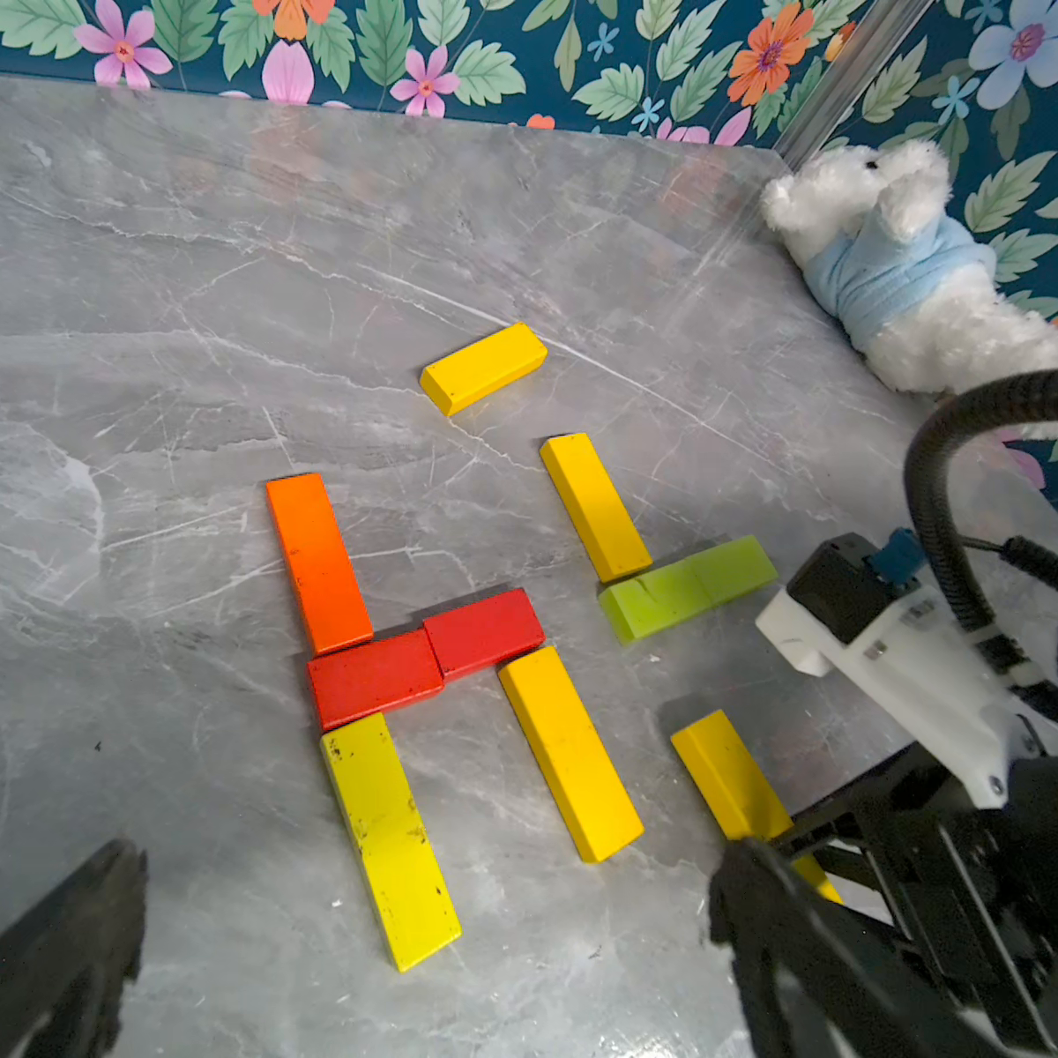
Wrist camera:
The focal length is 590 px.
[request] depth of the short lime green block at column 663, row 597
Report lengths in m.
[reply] 0.338 meters
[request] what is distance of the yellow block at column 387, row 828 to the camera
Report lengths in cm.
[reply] 24.7 centimeters
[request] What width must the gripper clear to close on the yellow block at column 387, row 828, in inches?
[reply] 1.1 inches
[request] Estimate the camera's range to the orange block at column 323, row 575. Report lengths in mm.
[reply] 288 millimeters
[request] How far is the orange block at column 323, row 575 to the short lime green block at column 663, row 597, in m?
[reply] 0.192 meters
